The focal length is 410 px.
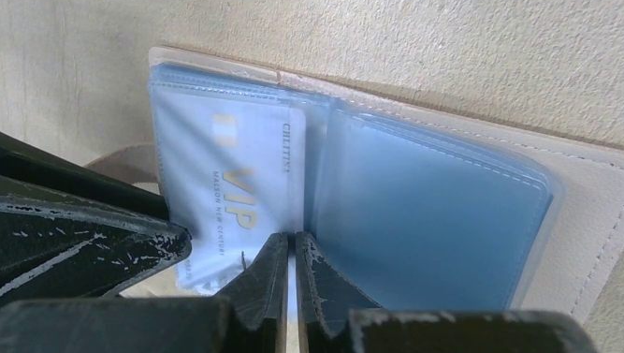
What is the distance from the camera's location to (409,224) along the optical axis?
0.123 m

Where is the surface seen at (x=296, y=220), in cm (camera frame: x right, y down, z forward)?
(-0.6, 1.5, 13.9)

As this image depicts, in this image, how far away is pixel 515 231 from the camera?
0.111 m

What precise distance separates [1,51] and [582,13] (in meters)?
0.261

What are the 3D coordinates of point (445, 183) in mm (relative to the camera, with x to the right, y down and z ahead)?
(37, 2, 113)

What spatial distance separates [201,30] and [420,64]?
0.078m

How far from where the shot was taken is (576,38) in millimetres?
92

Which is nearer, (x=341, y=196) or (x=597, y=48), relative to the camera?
(x=597, y=48)

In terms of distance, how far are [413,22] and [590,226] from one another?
6.9 centimetres

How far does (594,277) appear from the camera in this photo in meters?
0.110

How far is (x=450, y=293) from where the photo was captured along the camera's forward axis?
0.412 ft

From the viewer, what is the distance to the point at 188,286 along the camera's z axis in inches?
6.75

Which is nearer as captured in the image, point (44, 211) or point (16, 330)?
point (16, 330)

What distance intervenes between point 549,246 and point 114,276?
0.136 meters

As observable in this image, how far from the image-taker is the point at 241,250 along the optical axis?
0.152 metres

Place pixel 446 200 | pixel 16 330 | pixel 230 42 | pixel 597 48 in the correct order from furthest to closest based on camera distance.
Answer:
pixel 230 42 > pixel 446 200 > pixel 597 48 > pixel 16 330

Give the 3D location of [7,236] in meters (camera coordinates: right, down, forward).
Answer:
(-0.088, 0.017, 0.113)

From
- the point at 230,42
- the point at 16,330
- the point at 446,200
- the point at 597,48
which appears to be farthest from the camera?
the point at 230,42

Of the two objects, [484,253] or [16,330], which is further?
[484,253]

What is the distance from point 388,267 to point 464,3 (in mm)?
80

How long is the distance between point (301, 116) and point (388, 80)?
2.8 centimetres

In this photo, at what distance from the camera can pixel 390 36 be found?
0.111 m

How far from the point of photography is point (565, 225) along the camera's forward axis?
0.108 meters
